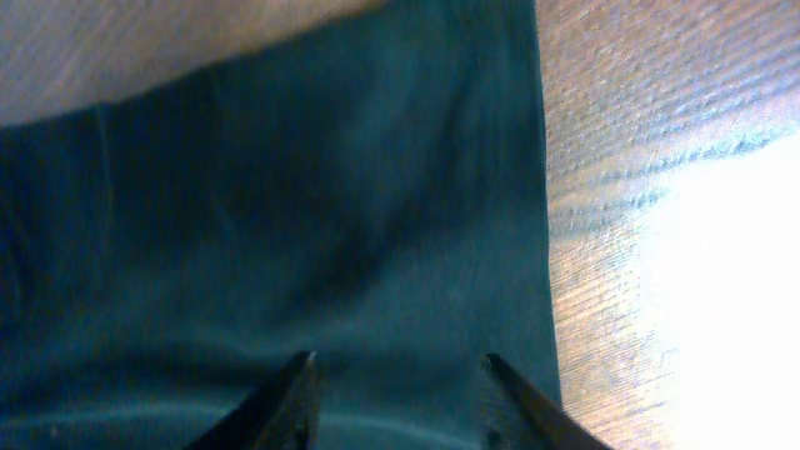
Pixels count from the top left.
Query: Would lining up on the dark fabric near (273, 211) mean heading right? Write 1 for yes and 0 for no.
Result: 0
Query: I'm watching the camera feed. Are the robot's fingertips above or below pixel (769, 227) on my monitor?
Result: below
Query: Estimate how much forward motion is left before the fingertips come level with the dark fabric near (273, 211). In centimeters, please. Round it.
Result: 9 centimeters
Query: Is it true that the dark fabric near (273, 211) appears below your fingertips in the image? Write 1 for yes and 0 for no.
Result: 0
